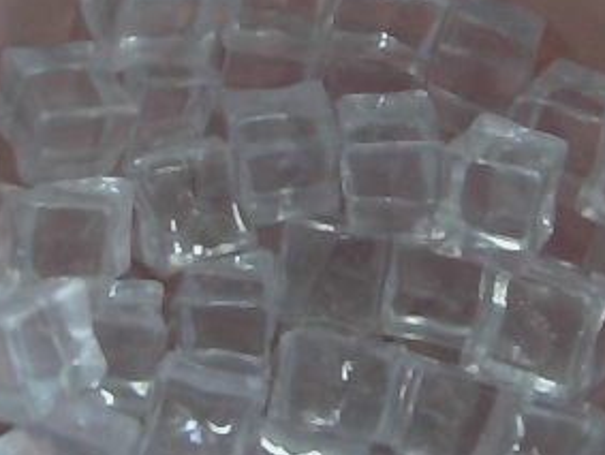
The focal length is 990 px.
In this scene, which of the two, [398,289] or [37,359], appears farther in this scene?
[398,289]

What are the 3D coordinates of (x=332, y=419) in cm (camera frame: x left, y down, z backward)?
(-0.6, 3.9, -20.5)

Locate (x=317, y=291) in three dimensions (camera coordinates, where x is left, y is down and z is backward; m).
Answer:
(-0.003, 0.013, -0.209)

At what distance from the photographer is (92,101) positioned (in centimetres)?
19.8

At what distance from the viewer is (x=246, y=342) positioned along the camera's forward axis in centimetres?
20.7

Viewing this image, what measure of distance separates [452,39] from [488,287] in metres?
0.051

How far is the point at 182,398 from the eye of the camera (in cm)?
19.9

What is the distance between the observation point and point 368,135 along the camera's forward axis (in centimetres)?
20.5

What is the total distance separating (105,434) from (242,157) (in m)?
0.061

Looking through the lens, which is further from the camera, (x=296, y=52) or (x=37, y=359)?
(x=296, y=52)

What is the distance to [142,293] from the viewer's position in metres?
0.201

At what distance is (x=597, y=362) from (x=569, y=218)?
1.13 inches

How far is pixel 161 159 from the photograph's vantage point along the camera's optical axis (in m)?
0.202

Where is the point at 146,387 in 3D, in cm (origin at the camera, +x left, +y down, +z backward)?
(3.1, 3.2, -20.1)

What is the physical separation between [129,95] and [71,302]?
4.6 cm

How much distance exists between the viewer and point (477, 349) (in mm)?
205

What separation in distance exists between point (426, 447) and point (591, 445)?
3.2 cm

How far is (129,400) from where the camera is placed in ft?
0.649

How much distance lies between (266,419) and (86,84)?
0.077 m

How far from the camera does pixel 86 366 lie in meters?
0.183
